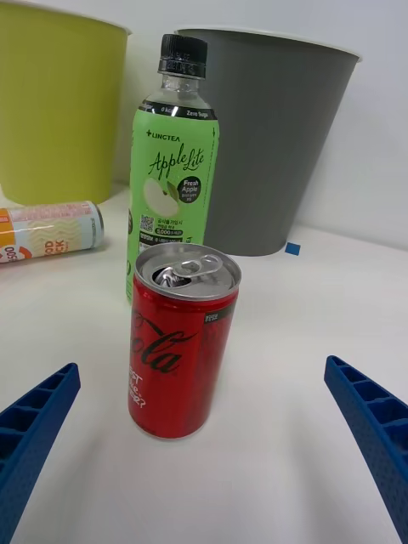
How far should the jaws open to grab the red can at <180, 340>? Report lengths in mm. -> That'd be about 49 mm.
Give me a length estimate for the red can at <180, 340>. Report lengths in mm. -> That's around 113 mm.
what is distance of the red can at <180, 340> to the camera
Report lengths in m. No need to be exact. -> 0.15 m.
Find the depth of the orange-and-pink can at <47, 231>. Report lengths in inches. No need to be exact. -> Roughly 13 in from the viewpoint.
